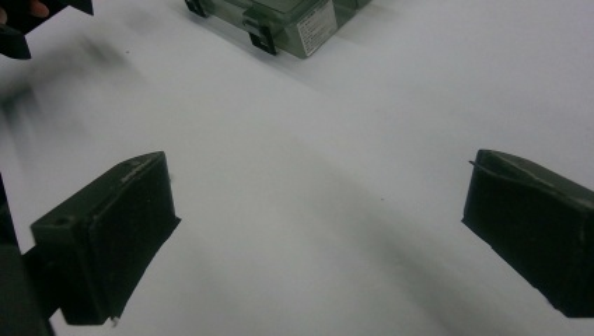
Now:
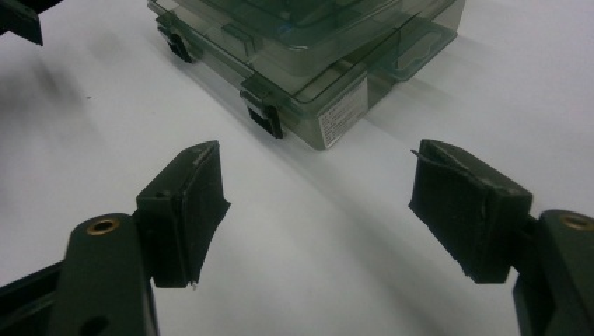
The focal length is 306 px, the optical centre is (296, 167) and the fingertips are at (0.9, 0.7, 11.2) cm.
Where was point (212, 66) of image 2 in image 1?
[222, 17]
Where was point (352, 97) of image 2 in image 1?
[322, 13]
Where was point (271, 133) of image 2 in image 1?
[267, 51]
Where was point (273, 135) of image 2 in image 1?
[269, 52]
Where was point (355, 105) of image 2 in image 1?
[325, 22]
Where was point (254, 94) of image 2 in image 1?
[252, 18]
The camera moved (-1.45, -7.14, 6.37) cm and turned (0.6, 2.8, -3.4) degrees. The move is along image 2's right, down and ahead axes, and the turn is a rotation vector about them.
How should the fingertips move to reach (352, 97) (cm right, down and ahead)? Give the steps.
In image 1: (322, 13)
Lens distortion: small
Corrected for the turn = (322, 13) rotated by (-0.6, -2.8, 3.4) degrees = (316, 19)
Shift in y = 19 − 97 = -78 px
Pixels from centre = 19 − 167 = -148 px
Depth = (focal length × move down − pixels from centre × move ahead) ÷ shift = (306 × (-7.14) − (-148) × 6.37) ÷ (-78) = (-2184.84 − (-942.76)) ÷ (-78) = -1242.08 ÷ (-78) = 15.9 cm
Right of the camera = (x − centre x) × depth ÷ focal length = (352 − 296) × 15.9 ÷ 306 = 2.9 cm
Down from the camera = (y − centre y) × depth ÷ focal length = (97 − 167) × 15.9 ÷ 306 = -3.6 cm
Offset = (right, down, depth) − fingertips = (2.9, -3.6, 15.9) − (0.9, 0.7, 11.2) = (2.0, -4.3, 4.7) cm
Is that point where the fingertips would close? no
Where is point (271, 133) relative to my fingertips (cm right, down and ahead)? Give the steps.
In image 1: (267, 51)
Lens distortion: small
Corrected for the turn = (267, 51) rotated by (-0.6, -2.8, 3.4) degrees = (259, 52)
Shift in y = 52 − 133 = -81 px
Pixels from centre = 52 − 167 = -115 px
Depth = (focal length × move down − pixels from centre × move ahead) ÷ shift = (306 × (-7.14) − (-115) × 6.37) ÷ (-81) = (-2184.84 − (-732.55)) ÷ (-81) = -1452.29 ÷ (-81) = 17.9 cm
Right of the camera = (x − centre x) × depth ÷ focal length = (271 − 296) × 17.9 ÷ 306 = -1.5 cm
Down from the camera = (y − centre y) × depth ÷ focal length = (133 − 167) × 17.9 ÷ 306 = -2.0 cm
Offset = (right, down, depth) − fingertips = (-1.5, -2.0, 17.9) − (0.9, 0.7, 11.2) = (-2.4, -2.7, 6.7) cm
Is that point where the fingertips would close? no
